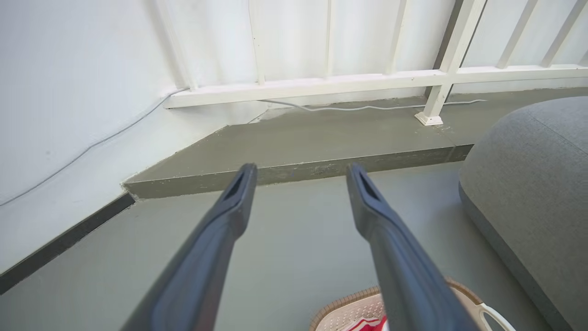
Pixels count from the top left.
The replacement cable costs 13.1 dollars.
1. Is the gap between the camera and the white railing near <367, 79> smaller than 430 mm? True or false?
false
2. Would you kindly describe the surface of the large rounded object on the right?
Grey and fabric-like
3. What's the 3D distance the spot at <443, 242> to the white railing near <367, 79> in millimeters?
478
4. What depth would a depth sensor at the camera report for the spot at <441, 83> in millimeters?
705
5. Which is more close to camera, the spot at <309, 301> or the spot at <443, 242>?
spot at <309, 301>
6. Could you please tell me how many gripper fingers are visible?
Two
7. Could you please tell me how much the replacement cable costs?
The replacement cable costs 13.1 dollars.
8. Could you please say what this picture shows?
A gripper's two dark fingers reach over a grey floor towards a raised ledge with a white railing, with a rounded grey object on the right and part of a woven-looking container at the bottom.
